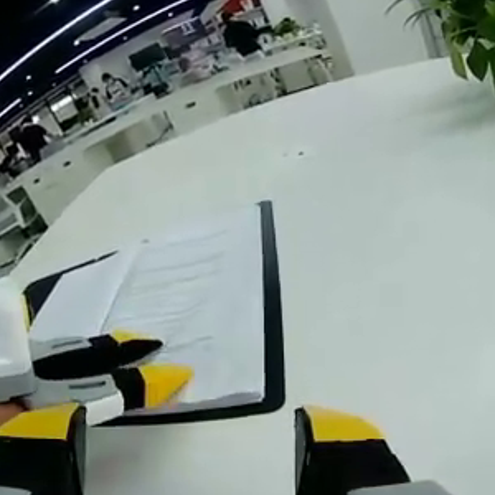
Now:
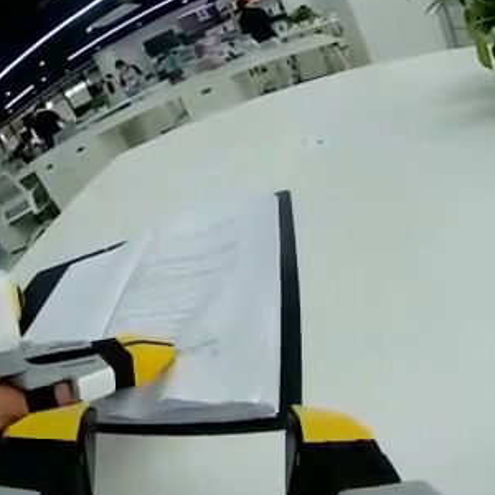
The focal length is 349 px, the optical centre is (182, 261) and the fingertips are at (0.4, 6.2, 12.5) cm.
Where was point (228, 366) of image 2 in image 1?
[218, 361]
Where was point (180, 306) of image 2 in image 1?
[171, 309]
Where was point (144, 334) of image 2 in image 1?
[137, 333]
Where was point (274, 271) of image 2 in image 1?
[257, 275]
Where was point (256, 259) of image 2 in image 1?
[242, 266]
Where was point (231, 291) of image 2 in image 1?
[219, 295]
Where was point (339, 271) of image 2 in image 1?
[317, 273]
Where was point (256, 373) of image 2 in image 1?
[244, 367]
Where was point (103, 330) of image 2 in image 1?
[97, 332]
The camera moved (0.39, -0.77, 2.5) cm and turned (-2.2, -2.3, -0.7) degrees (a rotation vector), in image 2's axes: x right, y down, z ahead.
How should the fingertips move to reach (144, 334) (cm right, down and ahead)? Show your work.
Match in image 1: (137, 333)
Lens distortion: too large to triangulate
Estimated depth ≈ 32.7 cm
Right of the camera = (x - centre x) × depth / focal length = (144 - 182) × 32.7 / 349 = -3.6 cm
Down from the camera = (y - centre y) × depth / focal length = (334 - 261) × 32.7 / 349 = 6.8 cm
From the fingertips = (right, down, depth) - fingertips = (-3.6, 6.8, 32.7) - (0.4, 6.2, 12.5) = (-4.0, 0.6, 20.2) cm
Would the fingertips close on that exact spot? no
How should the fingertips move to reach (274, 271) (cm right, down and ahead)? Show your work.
Match in image 1: (257, 275)
Lens distortion: small
Corrected for the turn = (257, 275) rotated by (2.2, 2.3, 0.7) degrees = (272, 263)
Shift in y = 263 - 271 = -8 px, too small to triangulate
Estimated depth ≈ 31.6 cm
Right of the camera ≈ 8.6 cm
Down from the camera ≈ 0.9 cm
From the fingertips = (right, down, depth) - fingertips = (8.6, 0.9, 31.6) - (0.4, 6.2, 12.5) = (8.2, -5.3, 19.1) cm
Would the fingertips close on that exact spot? no
